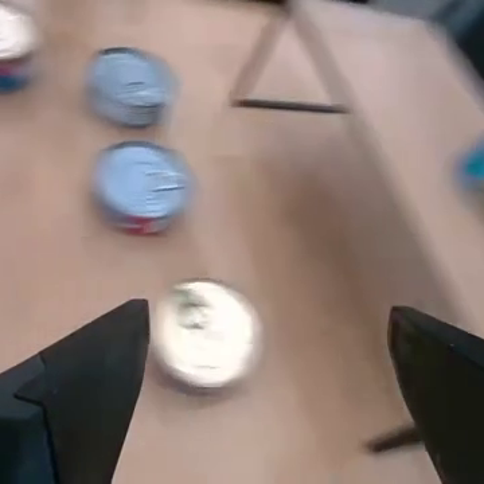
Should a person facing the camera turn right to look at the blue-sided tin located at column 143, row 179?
yes

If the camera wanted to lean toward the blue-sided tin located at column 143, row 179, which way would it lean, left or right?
left

